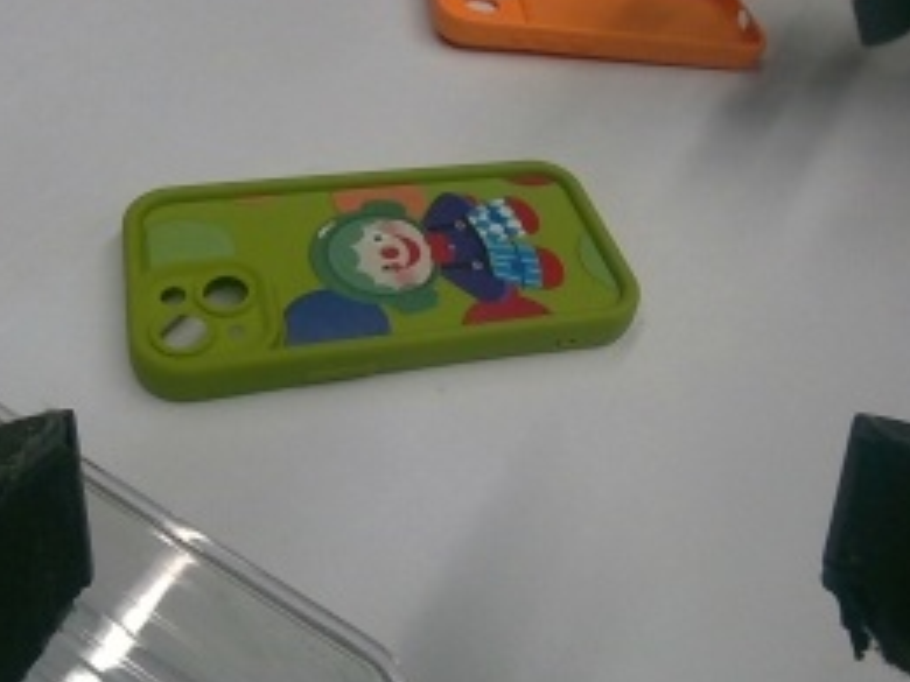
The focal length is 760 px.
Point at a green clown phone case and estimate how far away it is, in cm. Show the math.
Pixel: (320, 278)
Opposite edges: (126, 297), (621, 260)
Size in the image = √((621 − 126)² + (297 − 260)²) = 496 px
True size ≈ 14.8 cm
Distance = focal length × true size ÷ size in the image = 760 × 14.8 ÷ 496 = 22.7 cm
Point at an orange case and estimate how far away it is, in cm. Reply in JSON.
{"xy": [663, 15], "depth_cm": 35.7}
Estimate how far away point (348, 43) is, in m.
0.324
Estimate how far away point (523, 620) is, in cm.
17.6
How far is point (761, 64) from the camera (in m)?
0.348
